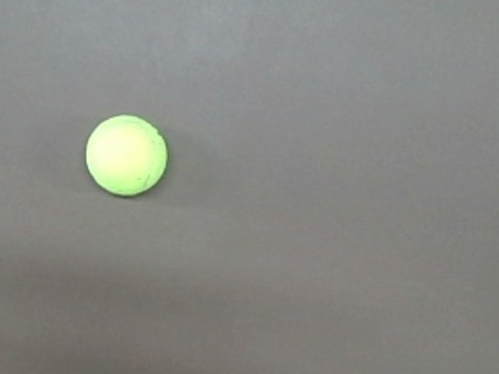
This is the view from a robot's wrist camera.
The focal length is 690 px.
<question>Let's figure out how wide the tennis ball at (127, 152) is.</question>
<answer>6.5 cm.</answer>
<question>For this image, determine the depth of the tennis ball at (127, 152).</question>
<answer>55.4 cm.</answer>
